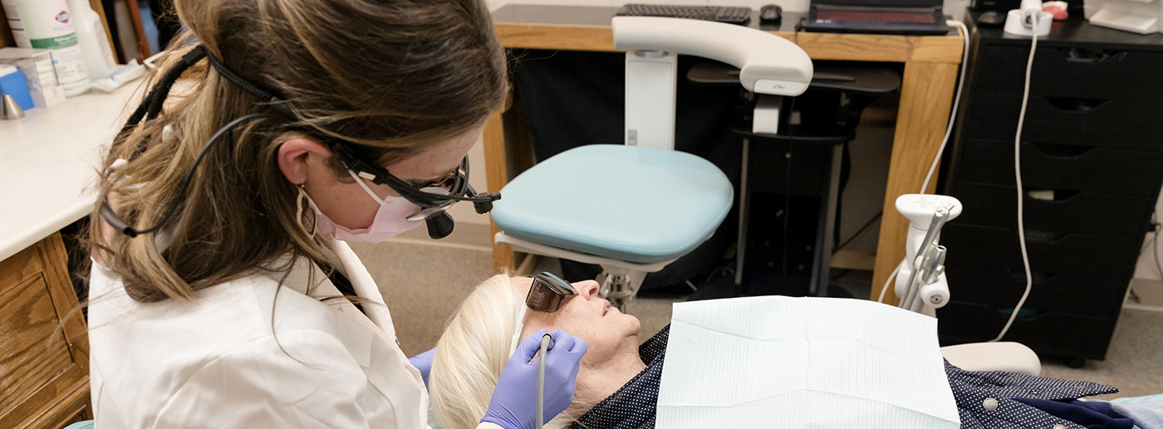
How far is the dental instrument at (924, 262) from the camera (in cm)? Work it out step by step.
Edge pixels: (931, 194), (914, 312)
Real size ≈ 19.2 cm
Size in the image = sqrt((931 - 914)^2 + (312 - 194)^2) = 119 px
Focal length ≈ 770 px
Depth = focal length * real size / size in the image = 770 * 19.2 / 119 = 124.2 cm
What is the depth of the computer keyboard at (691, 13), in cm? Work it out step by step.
Edge pixels: (617, 11), (749, 16)
Real size ≈ 34.0 cm
Size in the image = sqrt((749 - 617)^2 + (16 - 11)^2) = 132 px
Depth = focal length * real size / size in the image = 770 * 34.0 / 132 = 198.3 cm
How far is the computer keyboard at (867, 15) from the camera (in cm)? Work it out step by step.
Edge pixels: (814, 15), (935, 17)
Real size ≈ 28.9 cm
Size in the image = sqrt((935 - 814)^2 + (17 - 15)^2) = 121 px
Depth = focal length * real size / size in the image = 770 * 28.9 / 121 = 183.9 cm
